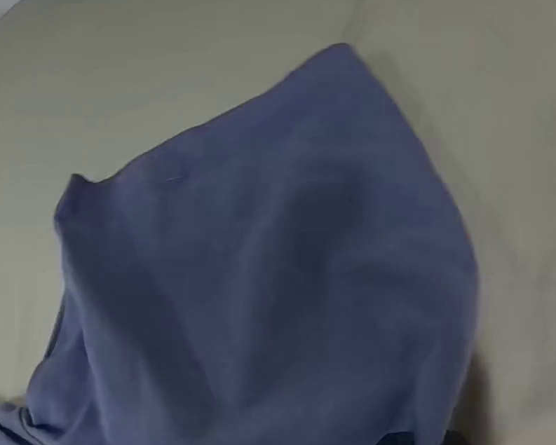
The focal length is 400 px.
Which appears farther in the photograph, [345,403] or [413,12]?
[413,12]

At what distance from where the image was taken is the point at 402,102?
164 millimetres

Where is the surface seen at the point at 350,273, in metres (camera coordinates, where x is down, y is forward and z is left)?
(0.018, 0.135, -0.025)

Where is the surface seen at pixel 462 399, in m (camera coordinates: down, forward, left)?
(0.054, 0.102, -0.053)

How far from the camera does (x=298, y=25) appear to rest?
0.221m

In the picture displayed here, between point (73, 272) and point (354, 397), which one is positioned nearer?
point (354, 397)

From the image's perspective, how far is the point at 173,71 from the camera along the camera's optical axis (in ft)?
0.786

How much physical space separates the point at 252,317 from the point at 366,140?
0.081 m

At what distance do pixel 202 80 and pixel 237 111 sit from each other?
4.7cm

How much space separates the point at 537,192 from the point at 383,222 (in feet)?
0.194

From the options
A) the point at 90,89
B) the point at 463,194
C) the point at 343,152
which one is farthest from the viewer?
the point at 90,89

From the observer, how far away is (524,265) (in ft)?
0.371

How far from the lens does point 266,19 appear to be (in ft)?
0.775

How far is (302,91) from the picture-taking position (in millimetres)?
181

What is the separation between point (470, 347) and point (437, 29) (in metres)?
0.163

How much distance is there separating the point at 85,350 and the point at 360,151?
0.490ft

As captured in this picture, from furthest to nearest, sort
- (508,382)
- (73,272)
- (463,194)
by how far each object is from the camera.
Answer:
1. (73,272)
2. (463,194)
3. (508,382)

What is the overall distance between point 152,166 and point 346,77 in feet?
0.329

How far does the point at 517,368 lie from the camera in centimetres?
9.9

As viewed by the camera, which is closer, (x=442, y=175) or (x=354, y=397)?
(x=354, y=397)

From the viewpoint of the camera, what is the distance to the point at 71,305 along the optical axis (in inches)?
7.23

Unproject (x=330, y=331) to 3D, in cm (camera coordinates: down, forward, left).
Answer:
(3.6, 13.0, -1.7)

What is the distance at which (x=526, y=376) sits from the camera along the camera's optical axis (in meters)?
0.097
